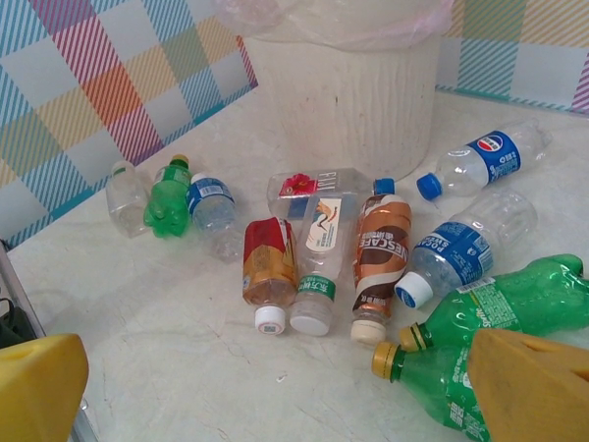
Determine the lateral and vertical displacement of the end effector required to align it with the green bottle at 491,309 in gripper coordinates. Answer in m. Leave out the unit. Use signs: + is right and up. [0.179, -0.142]
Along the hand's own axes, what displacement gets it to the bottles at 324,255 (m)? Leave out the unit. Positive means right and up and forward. [0.053, -0.149, 0.270]
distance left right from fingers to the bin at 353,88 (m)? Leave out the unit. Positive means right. 0.088
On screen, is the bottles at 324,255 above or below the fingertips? above
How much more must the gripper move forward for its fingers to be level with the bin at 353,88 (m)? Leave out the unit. 0.368
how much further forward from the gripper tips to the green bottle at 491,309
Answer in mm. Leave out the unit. 178
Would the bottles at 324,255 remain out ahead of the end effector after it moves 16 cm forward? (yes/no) yes
